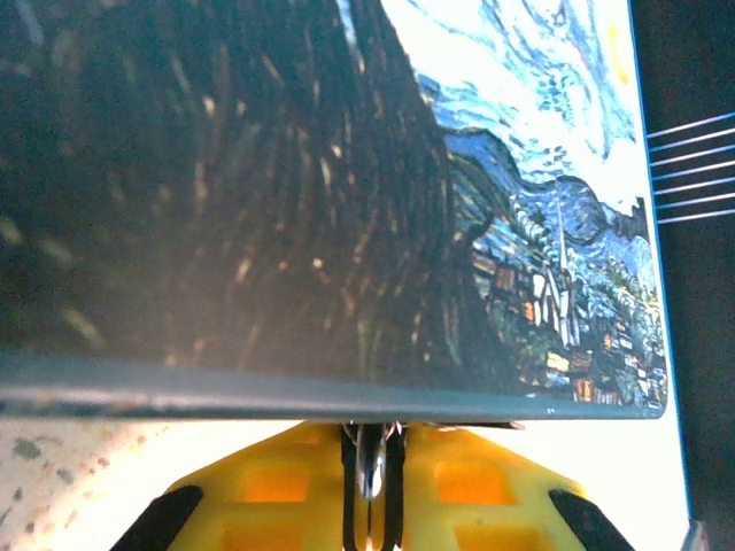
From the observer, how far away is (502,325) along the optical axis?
6.9 cm

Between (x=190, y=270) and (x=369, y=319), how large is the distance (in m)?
0.02

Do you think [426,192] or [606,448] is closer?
[426,192]

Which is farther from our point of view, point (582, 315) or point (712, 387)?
point (712, 387)

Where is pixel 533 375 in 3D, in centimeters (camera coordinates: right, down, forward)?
(2.7, 1.6, 7.2)

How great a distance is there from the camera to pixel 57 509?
0.09m

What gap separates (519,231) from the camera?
0.253ft

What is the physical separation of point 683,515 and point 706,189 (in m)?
0.37

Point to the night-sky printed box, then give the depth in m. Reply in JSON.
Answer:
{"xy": [287, 207], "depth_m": 0.045}

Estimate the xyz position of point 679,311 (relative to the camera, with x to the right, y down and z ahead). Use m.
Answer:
(0.383, 0.045, 0.544)

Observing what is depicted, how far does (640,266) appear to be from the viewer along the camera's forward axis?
115 mm

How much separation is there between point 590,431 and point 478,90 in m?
0.30

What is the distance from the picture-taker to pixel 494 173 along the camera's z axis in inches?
2.91

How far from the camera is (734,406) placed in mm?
509

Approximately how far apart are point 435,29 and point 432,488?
0.07 metres

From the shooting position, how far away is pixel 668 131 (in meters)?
0.55

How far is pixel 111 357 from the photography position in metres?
0.03
